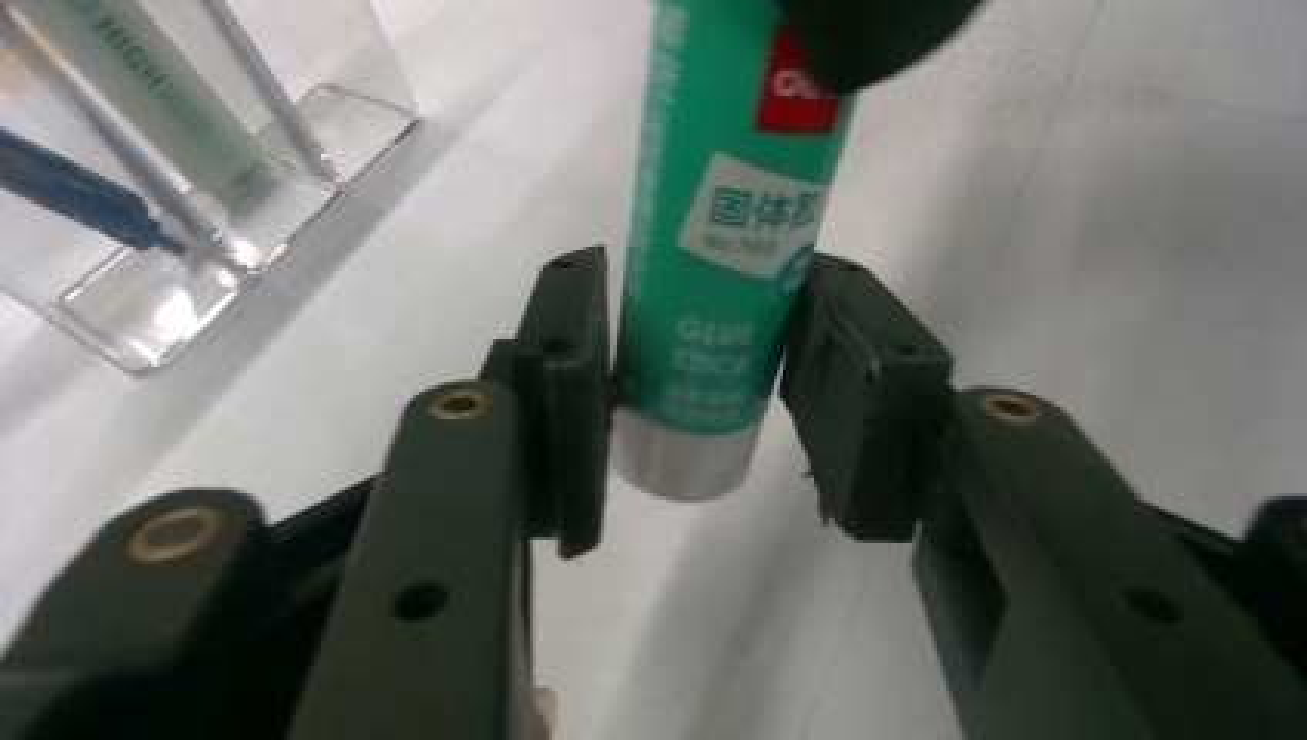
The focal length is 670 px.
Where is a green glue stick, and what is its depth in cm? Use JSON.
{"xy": [741, 140], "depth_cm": 8.0}
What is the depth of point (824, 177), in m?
0.084
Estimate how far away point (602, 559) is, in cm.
14.8
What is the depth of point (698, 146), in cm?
8.2
